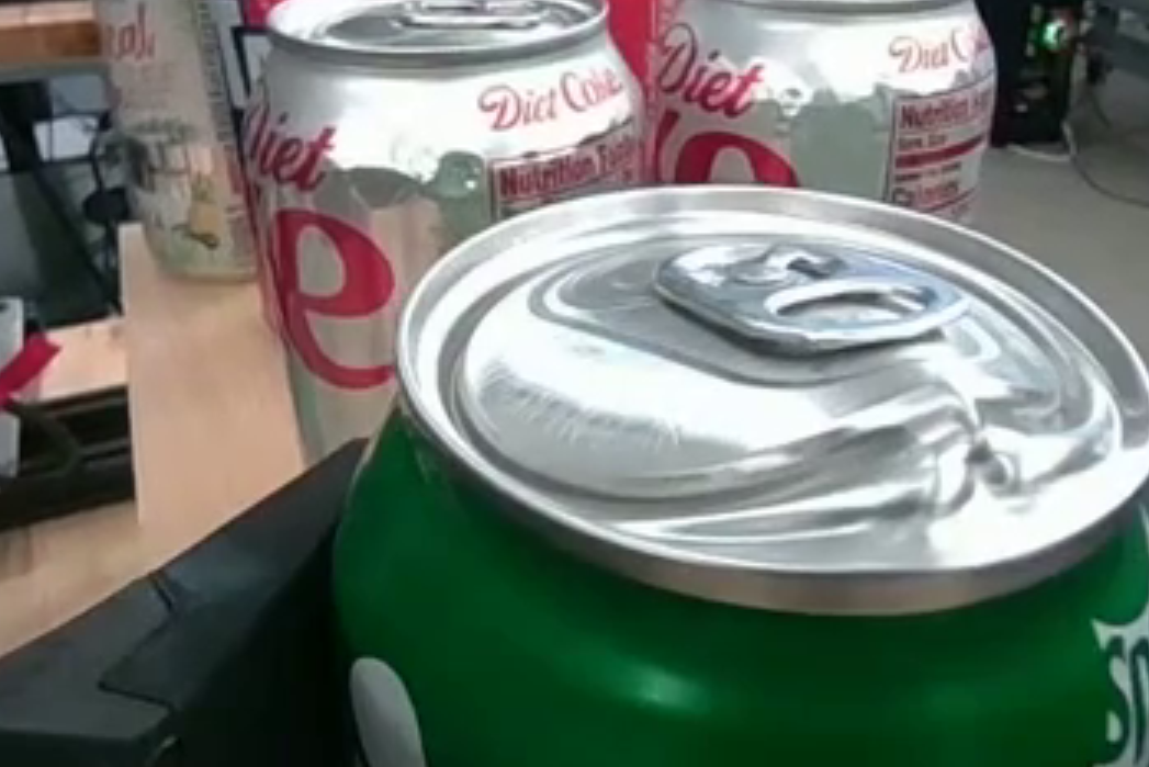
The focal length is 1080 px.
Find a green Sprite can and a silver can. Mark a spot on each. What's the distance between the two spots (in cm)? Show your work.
Green Sprite can: pixel (765, 594), depth ≈ 5.8 cm
Silver can: pixel (824, 67), depth ≈ 18.4 cm
Difference in the image plane ≈ 6.2 cm
Depth difference = 18.4 - 5.8 = 12.6 cm
Straight-line distance = √(difference in the image plane² + depth difference²) = √(6.2² + 12.6²) = 14.0 cm
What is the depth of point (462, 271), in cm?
8.4
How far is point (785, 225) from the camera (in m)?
0.092
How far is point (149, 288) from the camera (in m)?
0.354
